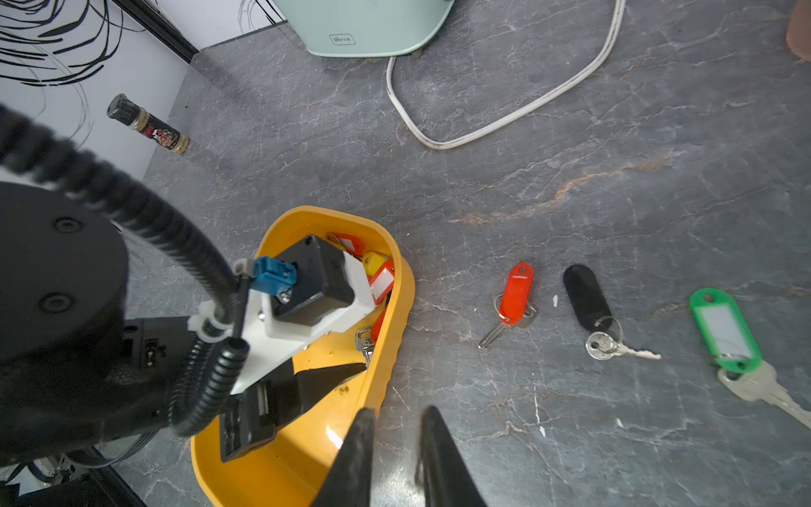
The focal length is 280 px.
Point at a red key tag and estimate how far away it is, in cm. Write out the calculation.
Position in the image: (522, 275)
Endpoints: (506, 324), (525, 263)
Span in pixels = sqrt((525 - 506)^2 + (324 - 263)^2) = 64 px
Real span: about 4.9 cm
Distance from the camera = focal length * real span / span in pixels = 280 * 4.9 / 64 = 21.4 cm
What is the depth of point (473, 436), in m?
0.223
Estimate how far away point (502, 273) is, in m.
0.246
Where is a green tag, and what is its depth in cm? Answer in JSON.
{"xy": [725, 330], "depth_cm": 17.9}
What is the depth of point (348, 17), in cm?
32.7
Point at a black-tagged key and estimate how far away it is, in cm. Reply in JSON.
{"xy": [584, 291], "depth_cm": 21.4}
